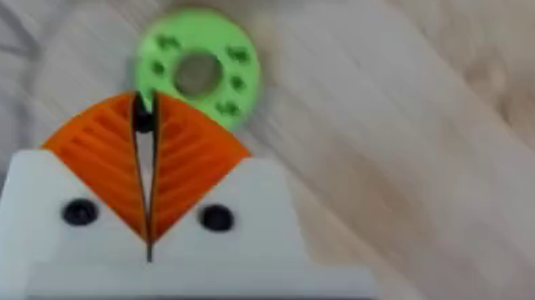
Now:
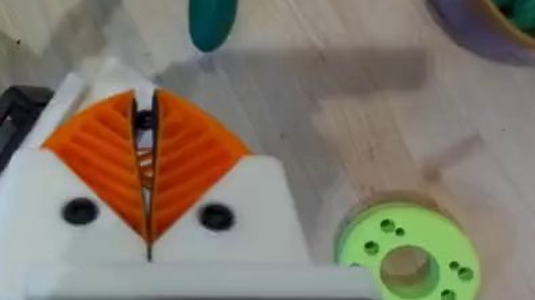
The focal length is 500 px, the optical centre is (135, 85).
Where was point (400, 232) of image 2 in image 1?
[177, 42]
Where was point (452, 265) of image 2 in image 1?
[229, 53]
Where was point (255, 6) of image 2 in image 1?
out of view
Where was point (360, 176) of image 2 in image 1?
[128, 5]
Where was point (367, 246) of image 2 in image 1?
[155, 67]
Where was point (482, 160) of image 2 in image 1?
out of view
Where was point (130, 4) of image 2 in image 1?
out of view
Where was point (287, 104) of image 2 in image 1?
out of view
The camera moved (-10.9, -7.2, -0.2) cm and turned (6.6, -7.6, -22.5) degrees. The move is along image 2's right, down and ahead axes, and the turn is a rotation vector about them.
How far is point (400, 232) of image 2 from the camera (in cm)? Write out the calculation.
Same point in image 1: (177, 42)
Lens distortion: small
Without the rotation = (177, 42) rotated by (-6.6, 7.6, 22.5) degrees = (246, 131)
Disparity in x = 246 - 400 = -154 px
Pixels from centre = 246 - 135 = 111 px
Depth = (focal length * move right - pixels from centre * move ahead) / disparity = (500 * (-10.9) - 111 * (-0.2)) / (-154) = (-5450 - (-22.2)) / (-154) = -5427.8 / (-154) = 35.2 cm
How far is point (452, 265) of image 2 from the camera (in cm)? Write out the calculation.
Same point in image 1: (229, 53)
Lens distortion: small
Without the rotation = (229, 53) rotated by (-6.6, 7.6, 22.5) degrees = (293, 162)
Disparity in x = 293 - 452 = -159 px
Pixels from centre = 293 - 135 = 158 px
Depth = (focal length * move right - pixels from centre * move ahead) / disparity = (500 * (-10.9) - 158 * (-0.2)) / (-159) = (-5450 - (-31.6)) / (-159) = -5418.4 / (-159) = 34.1 cm
